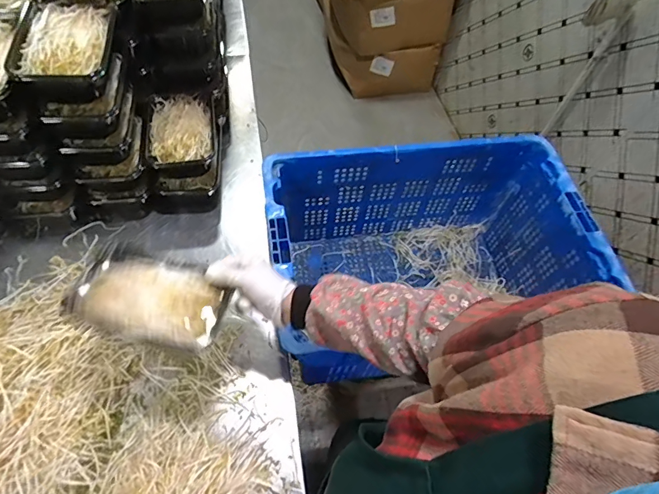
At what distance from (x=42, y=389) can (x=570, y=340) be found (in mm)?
690

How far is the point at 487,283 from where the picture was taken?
106.6 centimetres

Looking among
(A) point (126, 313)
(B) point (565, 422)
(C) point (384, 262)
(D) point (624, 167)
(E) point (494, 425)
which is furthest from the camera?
(D) point (624, 167)

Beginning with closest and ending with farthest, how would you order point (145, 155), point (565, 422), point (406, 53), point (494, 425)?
point (565, 422), point (494, 425), point (145, 155), point (406, 53)

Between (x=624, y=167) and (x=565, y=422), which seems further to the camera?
(x=624, y=167)

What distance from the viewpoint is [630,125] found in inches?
49.04

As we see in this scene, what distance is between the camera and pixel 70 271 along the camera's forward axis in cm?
74.6

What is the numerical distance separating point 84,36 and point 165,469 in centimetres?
61.9

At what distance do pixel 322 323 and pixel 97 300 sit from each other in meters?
0.274

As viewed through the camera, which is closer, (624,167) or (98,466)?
(98,466)

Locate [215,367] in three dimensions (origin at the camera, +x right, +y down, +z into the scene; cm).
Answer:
(-18.4, 19.4, 67.7)

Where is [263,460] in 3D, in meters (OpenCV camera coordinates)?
(-0.097, 0.311, 0.618)

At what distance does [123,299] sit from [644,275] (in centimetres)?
139.9

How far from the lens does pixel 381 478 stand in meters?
0.313

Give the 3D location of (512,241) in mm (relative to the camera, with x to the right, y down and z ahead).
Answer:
(428, -14, 1014)

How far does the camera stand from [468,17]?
1.886 metres

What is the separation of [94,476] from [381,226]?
776 mm

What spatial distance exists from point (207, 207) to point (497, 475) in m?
0.738

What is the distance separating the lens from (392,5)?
1.801 metres

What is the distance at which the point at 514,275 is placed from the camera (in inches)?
39.68

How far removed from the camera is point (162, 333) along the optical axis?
19.37 inches

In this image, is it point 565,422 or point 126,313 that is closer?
point 565,422

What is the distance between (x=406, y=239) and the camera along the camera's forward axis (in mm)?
1110
